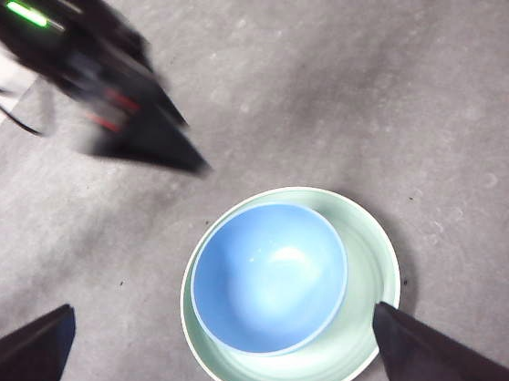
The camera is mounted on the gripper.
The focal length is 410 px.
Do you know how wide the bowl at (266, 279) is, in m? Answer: 0.131 meters or so.
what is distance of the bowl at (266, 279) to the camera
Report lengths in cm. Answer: Somewhere near 39.3 centimeters.
